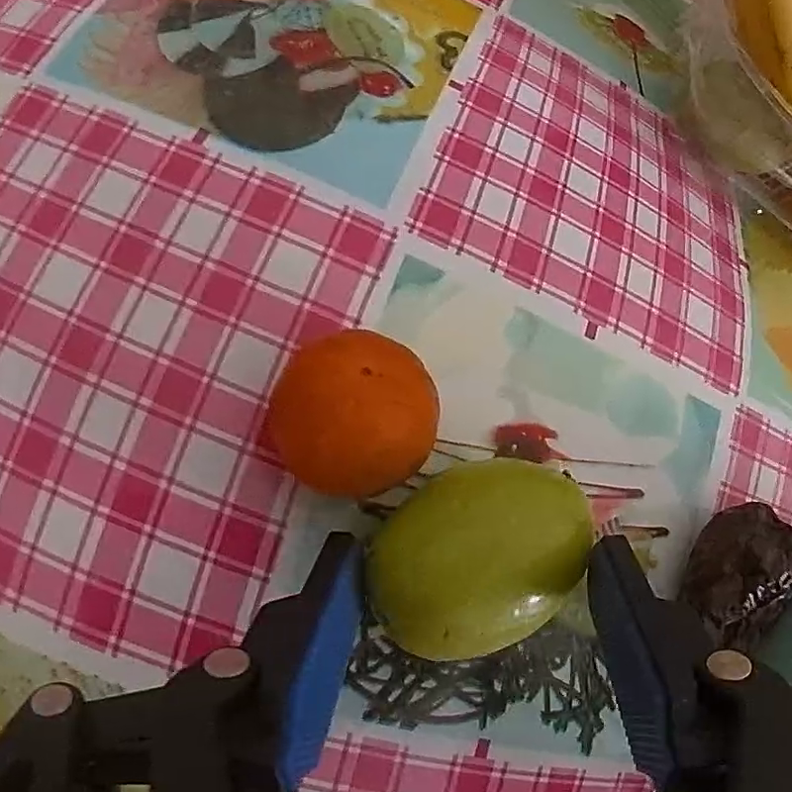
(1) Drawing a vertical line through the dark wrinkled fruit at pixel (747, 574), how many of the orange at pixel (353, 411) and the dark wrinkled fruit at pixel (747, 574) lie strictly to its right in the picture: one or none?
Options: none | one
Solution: none
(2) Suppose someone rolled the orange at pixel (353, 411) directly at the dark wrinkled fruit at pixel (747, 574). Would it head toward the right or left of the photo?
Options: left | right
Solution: right
